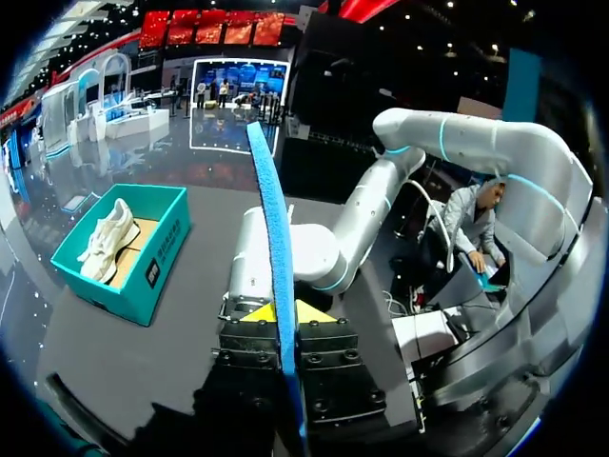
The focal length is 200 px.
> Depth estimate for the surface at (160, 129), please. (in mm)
It's about 3746 millimeters away.
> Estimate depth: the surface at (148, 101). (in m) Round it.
I'd say 3.31 meters.
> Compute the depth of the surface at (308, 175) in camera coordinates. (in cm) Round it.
That's 224 centimeters.
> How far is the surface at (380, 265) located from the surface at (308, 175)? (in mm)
approx 1241 millimeters
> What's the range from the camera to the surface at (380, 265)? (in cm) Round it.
178 centimeters from the camera.
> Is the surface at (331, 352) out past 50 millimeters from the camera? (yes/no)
Yes
